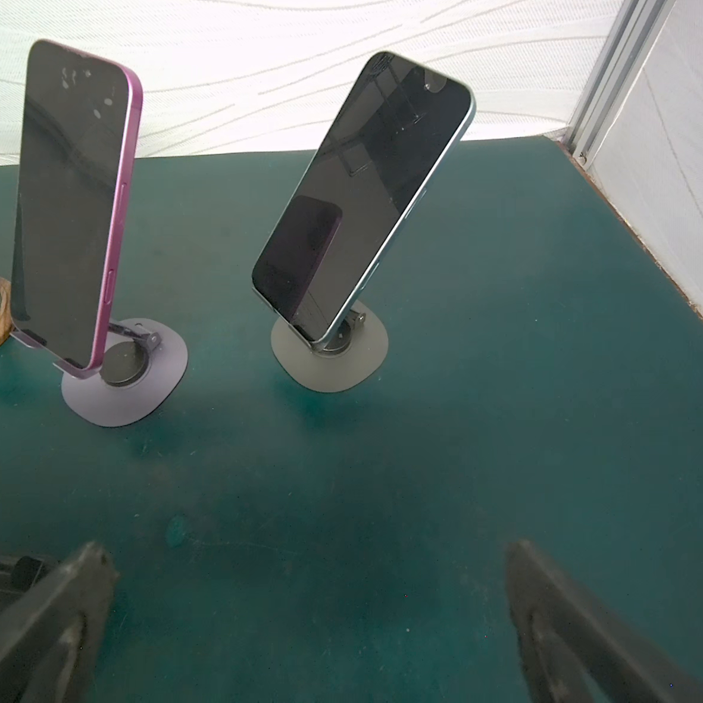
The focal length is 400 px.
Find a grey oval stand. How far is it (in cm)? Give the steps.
Location: (325, 371)
Endpoints: (279, 362), (387, 337)
Size in pixels = √((387 - 279)² + (362 - 337)²) = 111 px
True size ≈ 8.2 cm
Distance from the camera = focal length · true size / size in pixels = 400 · 8.2 / 111 = 29.5 cm
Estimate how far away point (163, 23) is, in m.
0.40
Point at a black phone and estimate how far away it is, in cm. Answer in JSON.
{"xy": [404, 116], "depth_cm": 20.8}
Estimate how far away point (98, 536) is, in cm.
22.4
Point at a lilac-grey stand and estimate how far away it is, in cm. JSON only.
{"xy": [138, 374], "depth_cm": 28.2}
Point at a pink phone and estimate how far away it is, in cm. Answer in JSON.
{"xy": [83, 94], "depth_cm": 18.5}
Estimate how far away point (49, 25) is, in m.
0.39
